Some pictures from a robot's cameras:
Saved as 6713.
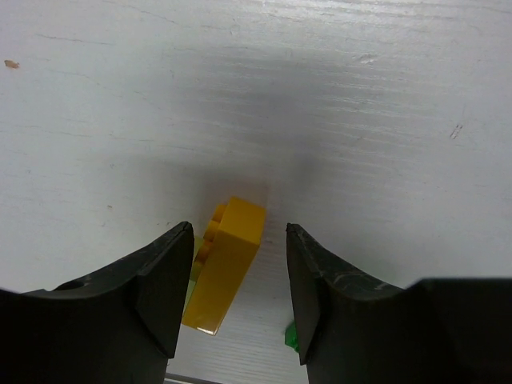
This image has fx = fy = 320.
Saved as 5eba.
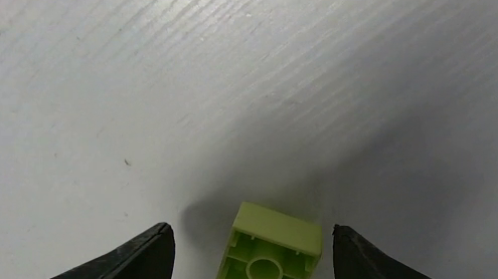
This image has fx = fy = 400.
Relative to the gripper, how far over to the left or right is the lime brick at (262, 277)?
That's 0.4 cm right.
